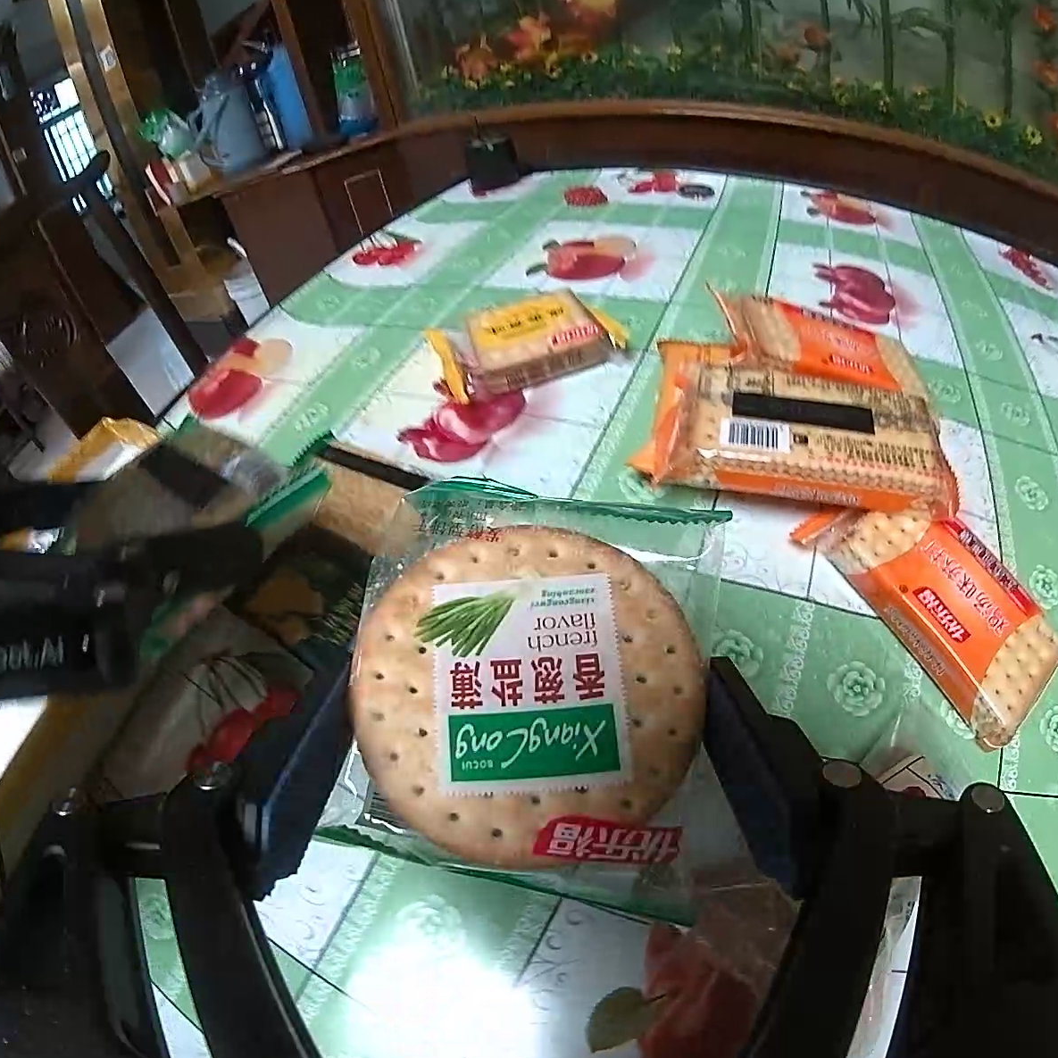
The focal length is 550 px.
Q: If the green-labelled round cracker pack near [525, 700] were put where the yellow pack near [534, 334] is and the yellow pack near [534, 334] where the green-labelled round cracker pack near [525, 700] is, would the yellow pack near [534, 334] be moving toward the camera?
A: Yes
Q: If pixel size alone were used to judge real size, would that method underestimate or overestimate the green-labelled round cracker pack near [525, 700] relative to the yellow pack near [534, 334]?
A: Overestimate
